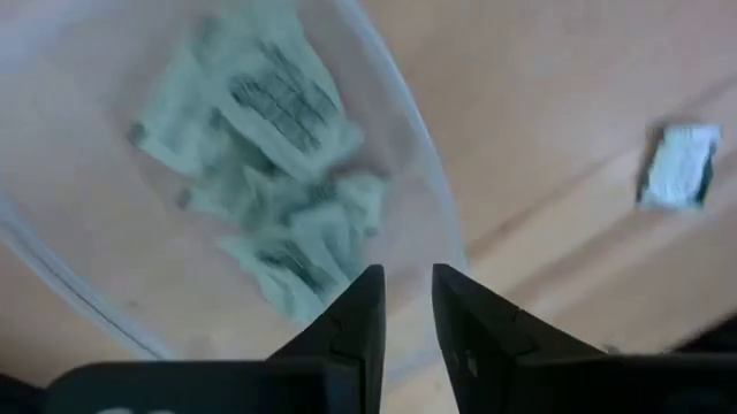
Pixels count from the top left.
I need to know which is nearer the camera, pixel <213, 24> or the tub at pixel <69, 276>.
pixel <213, 24>
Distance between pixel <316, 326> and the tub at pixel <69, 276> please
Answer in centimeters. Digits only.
11.9
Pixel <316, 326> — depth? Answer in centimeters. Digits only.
6.9
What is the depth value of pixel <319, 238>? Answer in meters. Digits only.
0.140
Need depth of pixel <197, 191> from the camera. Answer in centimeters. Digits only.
12.7
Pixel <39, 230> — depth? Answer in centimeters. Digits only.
12.3
